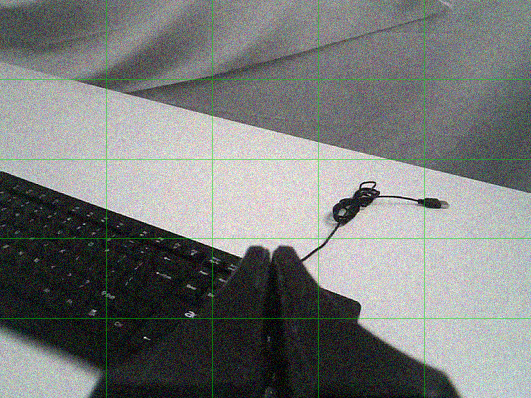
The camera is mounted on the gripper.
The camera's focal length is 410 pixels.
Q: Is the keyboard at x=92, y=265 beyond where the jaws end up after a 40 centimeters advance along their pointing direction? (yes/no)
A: no
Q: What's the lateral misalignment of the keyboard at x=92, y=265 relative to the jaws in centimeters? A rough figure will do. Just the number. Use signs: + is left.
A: +15
